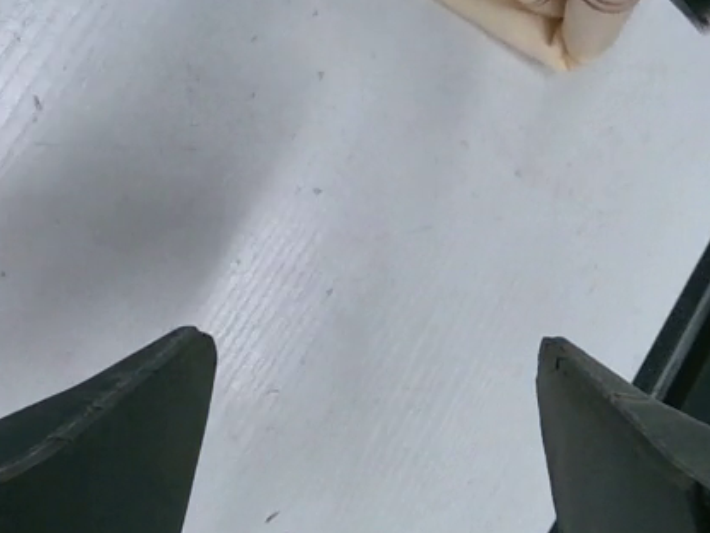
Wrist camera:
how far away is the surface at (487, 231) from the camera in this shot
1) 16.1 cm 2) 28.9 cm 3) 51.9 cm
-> 2
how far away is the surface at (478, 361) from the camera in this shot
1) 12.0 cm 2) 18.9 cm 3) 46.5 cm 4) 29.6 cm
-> 4
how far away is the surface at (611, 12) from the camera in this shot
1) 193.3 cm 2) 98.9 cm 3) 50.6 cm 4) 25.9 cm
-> 4
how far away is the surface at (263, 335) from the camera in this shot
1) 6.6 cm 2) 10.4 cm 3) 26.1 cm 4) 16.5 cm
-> 3
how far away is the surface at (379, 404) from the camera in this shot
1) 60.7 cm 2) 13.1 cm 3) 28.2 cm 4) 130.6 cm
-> 3
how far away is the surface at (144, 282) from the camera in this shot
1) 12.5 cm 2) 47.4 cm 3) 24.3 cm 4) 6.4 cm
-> 3
